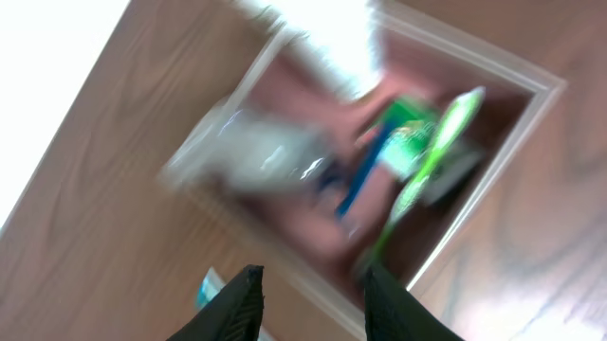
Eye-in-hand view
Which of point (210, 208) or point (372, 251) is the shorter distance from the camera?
point (372, 251)
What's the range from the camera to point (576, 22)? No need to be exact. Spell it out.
twenty-seven centimetres
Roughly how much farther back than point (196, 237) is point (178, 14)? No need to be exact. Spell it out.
seven centimetres
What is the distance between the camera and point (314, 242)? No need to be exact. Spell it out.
thirty-one centimetres
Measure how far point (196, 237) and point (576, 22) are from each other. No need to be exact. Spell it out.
forty-two centimetres
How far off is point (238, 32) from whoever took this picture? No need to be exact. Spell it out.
thirty-eight centimetres
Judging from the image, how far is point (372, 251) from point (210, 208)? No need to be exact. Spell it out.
eighteen centimetres
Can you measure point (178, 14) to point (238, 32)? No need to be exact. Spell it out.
eleven centimetres
